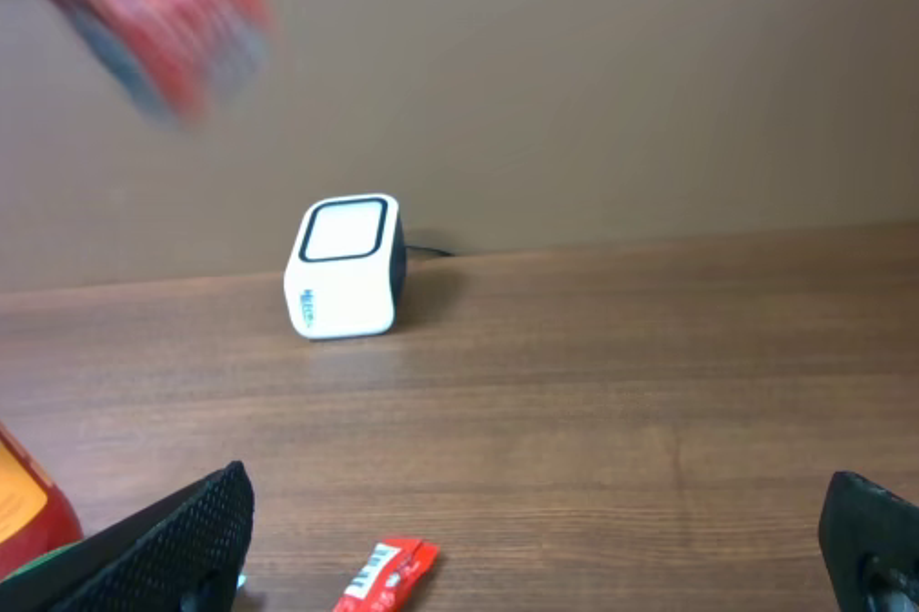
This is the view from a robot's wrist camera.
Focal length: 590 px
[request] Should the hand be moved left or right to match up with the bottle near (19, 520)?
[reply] Left, that's it.
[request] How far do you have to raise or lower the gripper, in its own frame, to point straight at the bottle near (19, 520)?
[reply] Go 14.1 centimetres down.
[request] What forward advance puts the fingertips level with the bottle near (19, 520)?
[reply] Around 12.7 centimetres to go.
